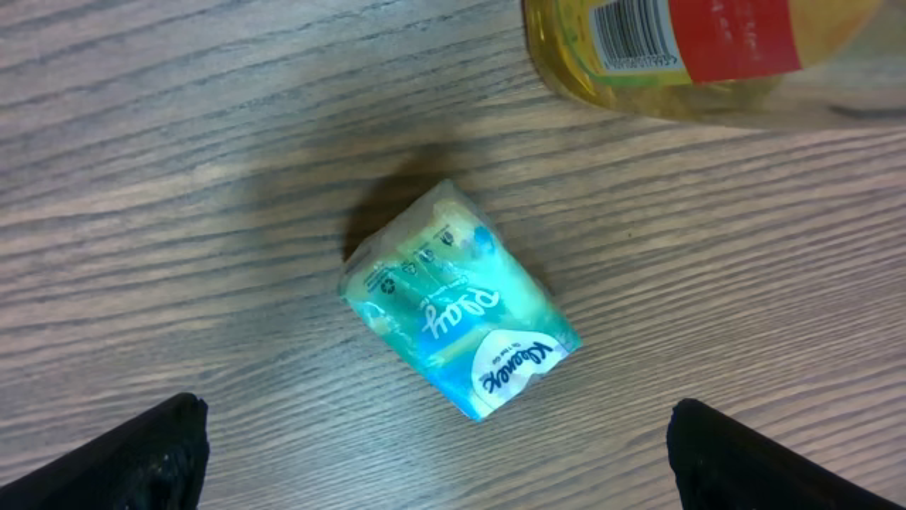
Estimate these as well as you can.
Can you estimate how wide the teal wrapper actually is? (in centimetres)
Answer: About 4.8 centimetres
Which one is farther, camera-wise: the white barcode label or the teal wrapper?
Answer: The teal wrapper
Kindly provide the distance between the white barcode label located at (630, 21) and the teal wrapper located at (439, 289). (in centimetres)
Answer: About 8.7 centimetres
